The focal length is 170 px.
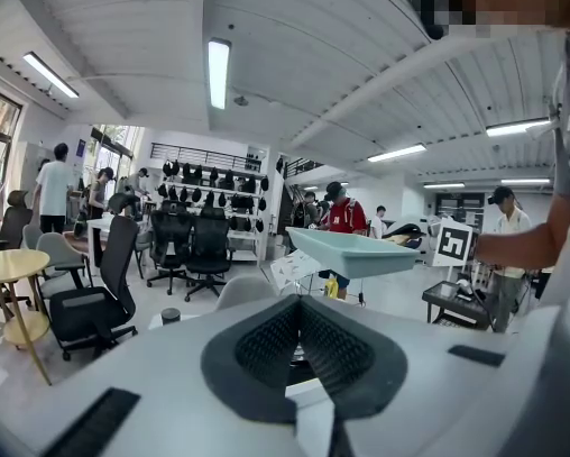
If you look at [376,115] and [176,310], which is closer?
[176,310]

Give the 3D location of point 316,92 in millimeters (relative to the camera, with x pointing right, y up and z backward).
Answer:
(421, 1875, -1902)

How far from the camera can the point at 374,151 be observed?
345.4 cm

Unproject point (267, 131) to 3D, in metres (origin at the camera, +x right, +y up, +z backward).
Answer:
(-0.404, 2.107, -3.372)

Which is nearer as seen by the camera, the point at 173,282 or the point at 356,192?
the point at 173,282

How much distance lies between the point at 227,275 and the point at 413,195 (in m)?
5.418

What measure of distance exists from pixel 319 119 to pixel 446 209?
16.622 feet

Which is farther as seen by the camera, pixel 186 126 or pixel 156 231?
pixel 186 126

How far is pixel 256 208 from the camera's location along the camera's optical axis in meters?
3.514

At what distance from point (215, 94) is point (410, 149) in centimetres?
302.2

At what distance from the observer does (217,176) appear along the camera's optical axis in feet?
9.410

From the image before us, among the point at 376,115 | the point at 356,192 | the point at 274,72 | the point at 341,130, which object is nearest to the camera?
the point at 274,72

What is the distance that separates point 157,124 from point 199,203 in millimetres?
1992

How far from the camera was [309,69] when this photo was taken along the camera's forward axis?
148.7cm

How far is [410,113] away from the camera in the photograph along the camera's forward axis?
1.838 m

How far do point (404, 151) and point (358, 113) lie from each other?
40.21 inches

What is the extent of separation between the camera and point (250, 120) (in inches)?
115.14

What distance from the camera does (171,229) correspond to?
5.993 ft

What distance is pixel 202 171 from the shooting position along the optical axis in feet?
9.502

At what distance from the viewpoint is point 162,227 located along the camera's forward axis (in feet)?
5.815

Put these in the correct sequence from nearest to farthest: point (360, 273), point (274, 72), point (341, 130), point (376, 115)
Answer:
point (360, 273)
point (274, 72)
point (376, 115)
point (341, 130)

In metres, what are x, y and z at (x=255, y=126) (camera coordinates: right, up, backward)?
(-0.641, 2.104, -3.141)

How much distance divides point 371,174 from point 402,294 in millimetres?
3652
